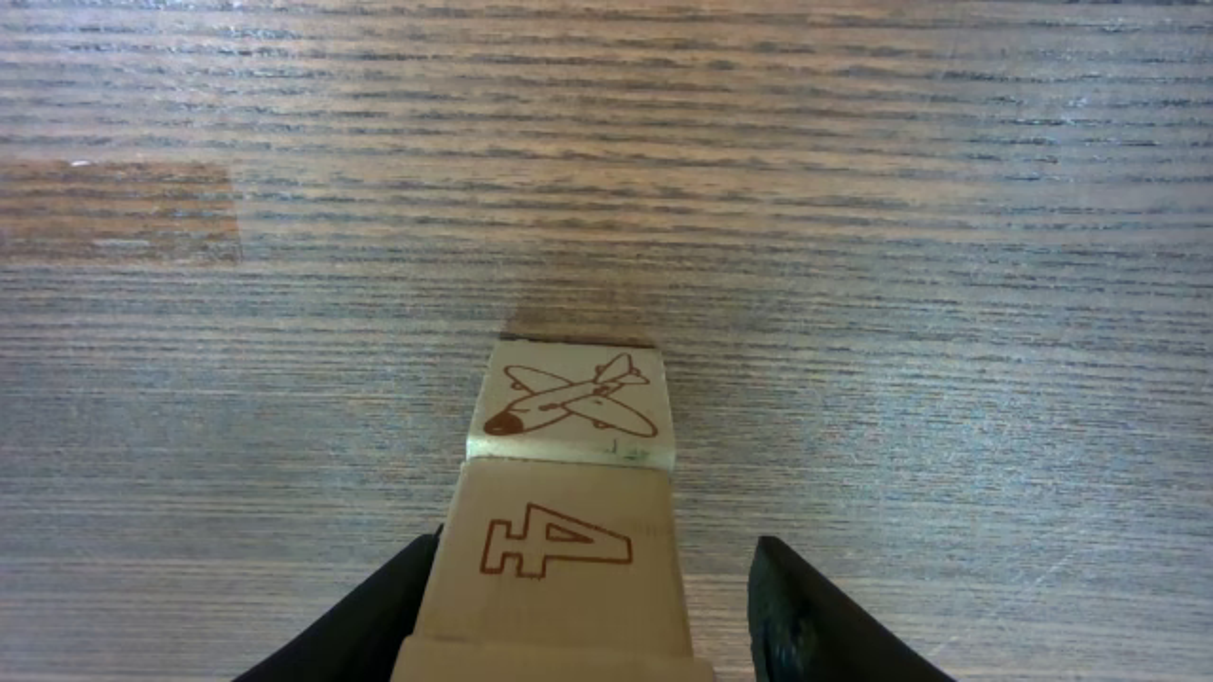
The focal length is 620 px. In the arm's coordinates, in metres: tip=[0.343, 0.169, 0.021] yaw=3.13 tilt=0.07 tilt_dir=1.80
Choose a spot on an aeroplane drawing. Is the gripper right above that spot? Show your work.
Aeroplane drawing: pixel (558, 398)
Where the gripper would land: (598, 436)
Error right in the picture ≈ -0.006 m
Error up in the picture ≈ 0.022 m
Picture right, in the arm's axes = (cos(yaw), sin(yaw)) = (cos(3.13), sin(3.13)) = (-1.000, 0.012)
Picture up, in the arm's axes = (-sin(yaw), cos(yaw)) = (-0.012, -1.000)
Move = error right × picture right + error up × picture up = -0.006 × (-1.000, 0.012) + 0.022 × (-0.012, -1.000) = (0.006, -0.022) m
Goal = tip + move = (0.343, 0.169) + (0.006, -0.022) = (0.349, 0.147) m
Length of the move = √(0.006² + (-0.022)²) = 0.023 m
Lined up (within 0.02 m)? 0.023 ≥ 0.02, so no
